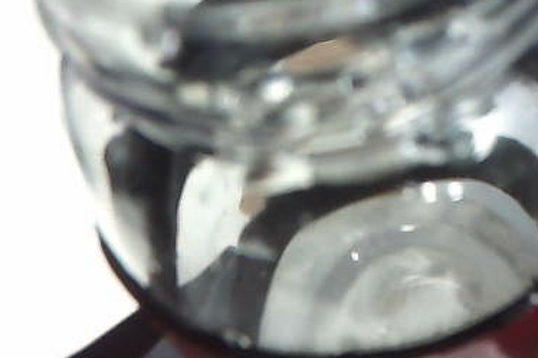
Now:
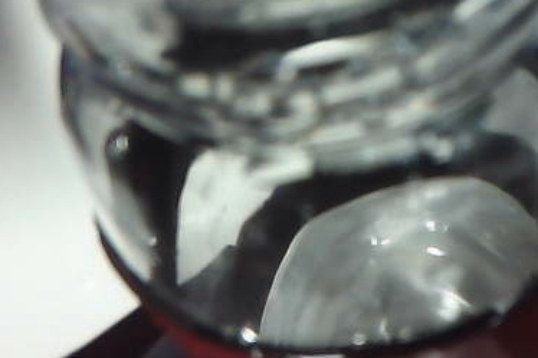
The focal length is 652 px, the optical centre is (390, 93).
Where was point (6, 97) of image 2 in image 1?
out of view
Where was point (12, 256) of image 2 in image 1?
out of view
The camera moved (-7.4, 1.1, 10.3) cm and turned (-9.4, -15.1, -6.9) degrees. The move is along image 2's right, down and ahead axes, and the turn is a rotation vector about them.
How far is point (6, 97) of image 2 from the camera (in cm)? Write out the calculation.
Match in image 1: out of view, so can't triangulate
Depth by eye ≈ 23.9 cm
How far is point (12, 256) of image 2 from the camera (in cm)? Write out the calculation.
Match in image 1: out of view, so can't triangulate
Depth by eye ≈ 21.0 cm
